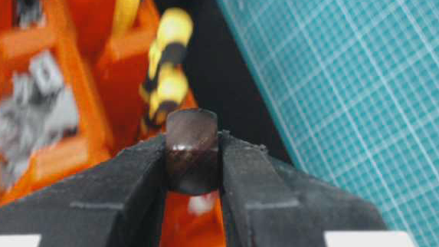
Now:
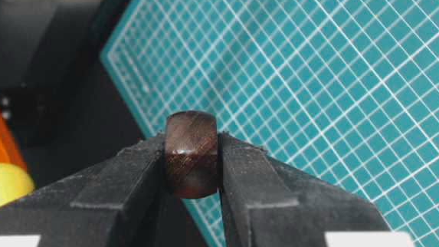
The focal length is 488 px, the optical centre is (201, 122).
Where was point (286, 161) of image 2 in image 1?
[334, 56]
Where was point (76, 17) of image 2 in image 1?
out of view
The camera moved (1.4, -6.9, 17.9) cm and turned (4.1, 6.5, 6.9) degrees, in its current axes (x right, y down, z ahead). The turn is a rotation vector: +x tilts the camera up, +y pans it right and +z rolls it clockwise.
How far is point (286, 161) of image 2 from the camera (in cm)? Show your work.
In image 1: (334, 56)
Lens distortion: small
Corrected for the turn = (334, 56) rotated by (-4.1, -6.5, -6.9) degrees = (269, 81)
Disparity in y = 81 - 161 = -80 px
Pixels from centre = 81 - 122 = -41 px
Depth = (focal length * move down - pixels from centre * move ahead) / disparity = (488 * (-6.9) - (-41) * 17.9) / (-80) = (-3367.2 - (-733.9)) / (-80) = -2633.3 / (-80) = 32.9 cm
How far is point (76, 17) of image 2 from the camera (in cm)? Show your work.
In image 1: out of view, so can't triangulate
Depth by eye ~ 44.3 cm
